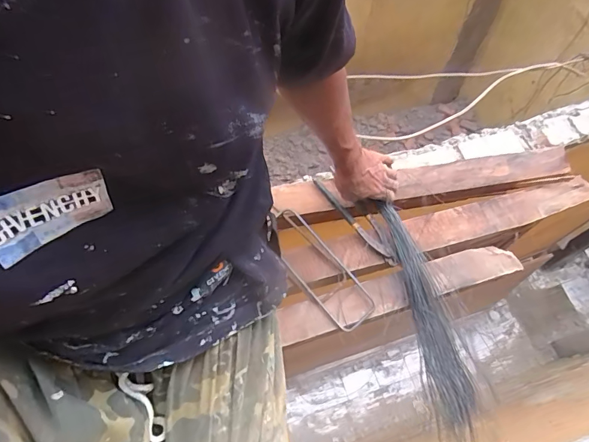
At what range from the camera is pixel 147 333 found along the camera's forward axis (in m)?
0.409

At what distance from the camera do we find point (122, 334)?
0.409 meters

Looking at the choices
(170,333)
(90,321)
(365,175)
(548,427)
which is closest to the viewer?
(90,321)

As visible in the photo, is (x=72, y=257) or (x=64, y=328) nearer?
(x=72, y=257)

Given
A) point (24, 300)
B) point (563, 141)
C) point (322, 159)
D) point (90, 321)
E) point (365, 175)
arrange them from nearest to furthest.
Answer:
point (24, 300)
point (90, 321)
point (365, 175)
point (322, 159)
point (563, 141)

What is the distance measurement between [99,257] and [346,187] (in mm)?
482

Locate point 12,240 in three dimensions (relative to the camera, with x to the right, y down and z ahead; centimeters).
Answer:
(-14.7, 1.0, 22.7)

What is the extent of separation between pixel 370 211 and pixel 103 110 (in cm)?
61.6

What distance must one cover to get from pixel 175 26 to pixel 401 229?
0.600 metres

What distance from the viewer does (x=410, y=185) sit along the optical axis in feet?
2.600

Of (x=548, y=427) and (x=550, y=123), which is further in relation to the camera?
(x=548, y=427)

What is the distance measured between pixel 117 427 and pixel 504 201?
2.407 feet

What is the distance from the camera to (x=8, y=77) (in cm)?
16.2

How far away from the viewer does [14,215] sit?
0.729ft

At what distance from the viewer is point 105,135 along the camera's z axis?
203mm

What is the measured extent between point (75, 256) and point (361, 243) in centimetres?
55.6

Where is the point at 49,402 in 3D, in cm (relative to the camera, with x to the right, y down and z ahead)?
(-20.9, 15.5, 37.4)

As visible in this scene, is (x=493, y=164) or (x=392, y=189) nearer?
(x=392, y=189)

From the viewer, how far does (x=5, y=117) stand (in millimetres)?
172

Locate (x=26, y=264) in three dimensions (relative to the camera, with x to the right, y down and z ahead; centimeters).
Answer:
(-14.4, 2.3, 23.4)

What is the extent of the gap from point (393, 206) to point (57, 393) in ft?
1.815

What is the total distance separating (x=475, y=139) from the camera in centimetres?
121.0

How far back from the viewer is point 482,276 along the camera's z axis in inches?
28.97
